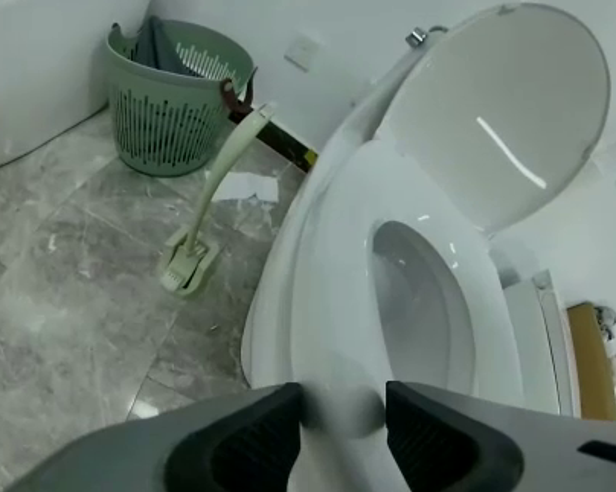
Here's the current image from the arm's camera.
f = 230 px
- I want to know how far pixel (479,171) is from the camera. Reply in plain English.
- That's 13.1 inches.
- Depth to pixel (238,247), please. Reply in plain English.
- I'd estimate 24.6 inches.
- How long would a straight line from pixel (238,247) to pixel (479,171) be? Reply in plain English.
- 22.9 inches or so.
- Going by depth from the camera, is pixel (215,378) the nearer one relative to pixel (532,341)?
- Yes
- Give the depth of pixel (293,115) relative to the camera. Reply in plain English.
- Close to 30.0 inches.
